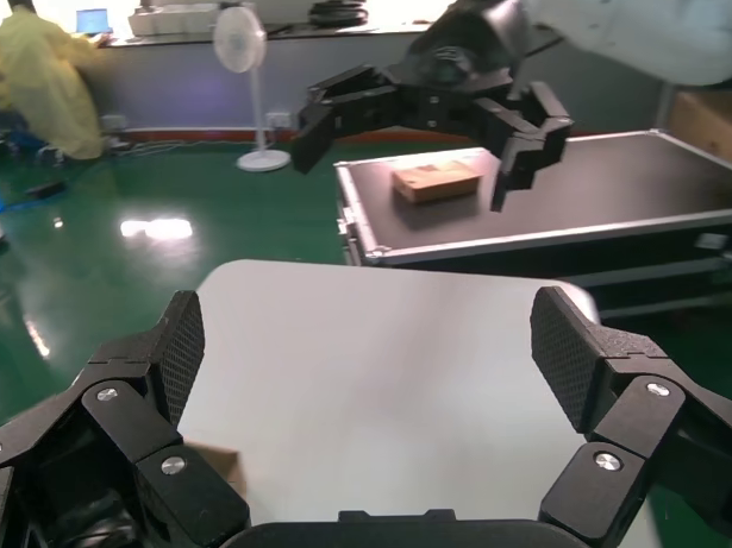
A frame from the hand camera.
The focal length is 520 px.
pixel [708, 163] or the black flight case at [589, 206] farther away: pixel [708, 163]
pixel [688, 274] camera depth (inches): 67.6
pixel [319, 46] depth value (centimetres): 340.2
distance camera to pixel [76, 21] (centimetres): 340.5
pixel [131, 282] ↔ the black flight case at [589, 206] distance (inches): 75.4
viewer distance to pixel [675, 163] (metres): 2.059
